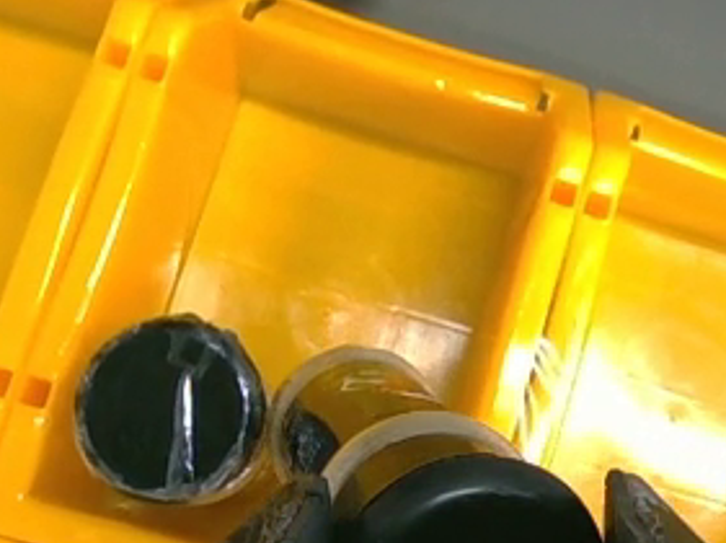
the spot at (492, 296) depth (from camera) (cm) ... 31.9
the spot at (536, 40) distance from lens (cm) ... 36.3
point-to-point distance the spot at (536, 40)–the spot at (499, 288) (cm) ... 10.5
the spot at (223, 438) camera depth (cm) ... 21.8
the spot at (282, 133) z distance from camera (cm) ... 34.8
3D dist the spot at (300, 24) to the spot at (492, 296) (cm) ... 10.1
